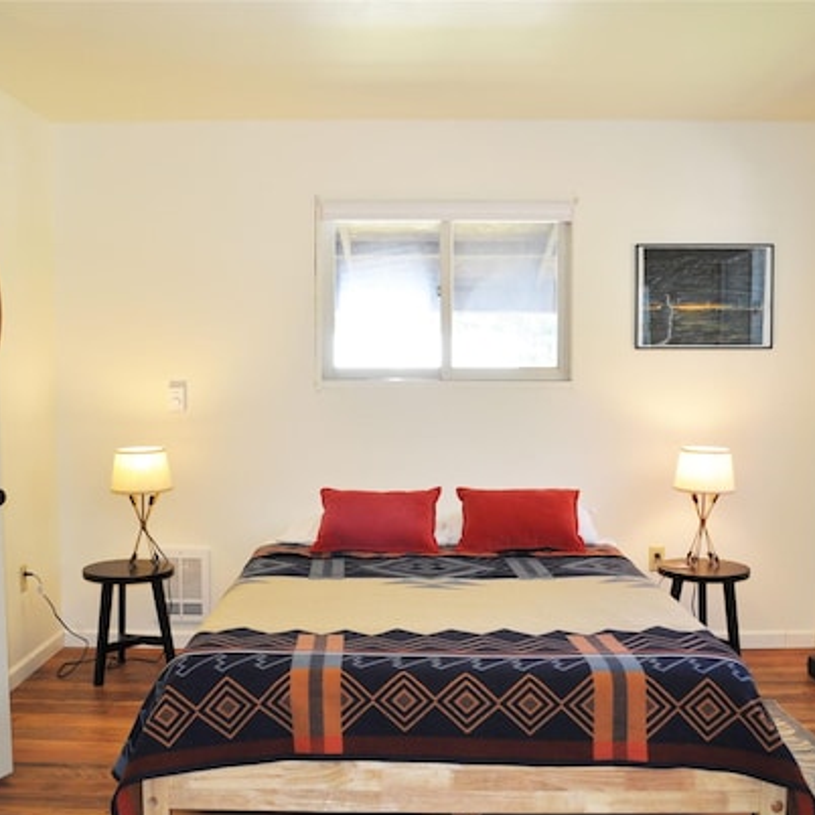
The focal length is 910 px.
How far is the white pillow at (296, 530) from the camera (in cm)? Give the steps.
Opposite edges: (276, 536), (317, 536)
True size ≈ 17.8 cm
Size in pixels = 317 - 276 = 41 px
Distance from the camera = focal length * true size / size in pixels = 910 * 17.8 / 41 = 395.1 cm
